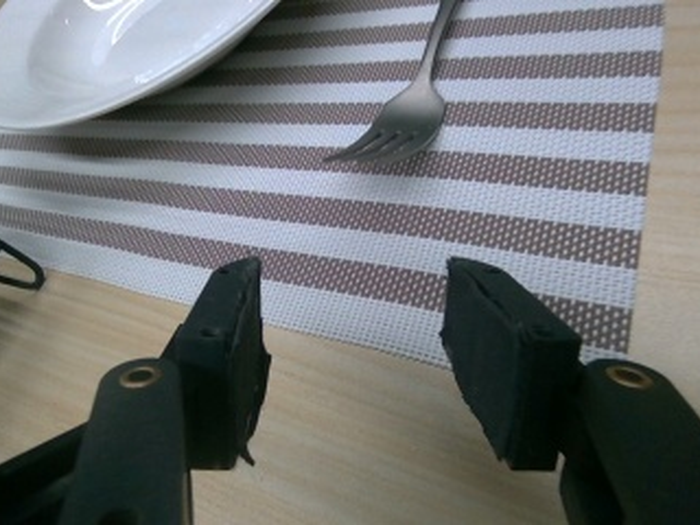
Is the plate near 99,49 nearer the camera than pixel 184,267 is?
no
Is the fork near 401,121 nearer the camera than pixel 322,449 is?
no
Is pixel 243,119 nearer the camera than the placemat near 552,143 is?
no
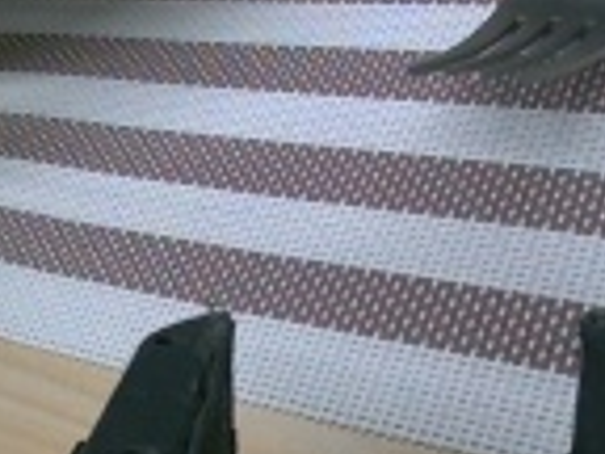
Is pixel 296,182 nearer the camera than pixel 451,388 is?
no
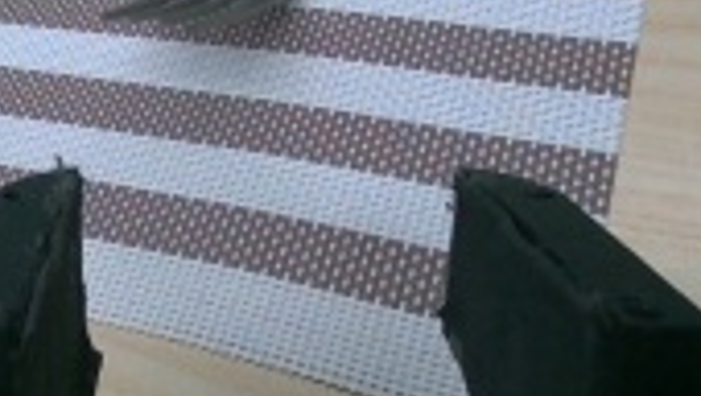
Is pixel 517,158 nearer the camera than pixel 645,389 is?
no
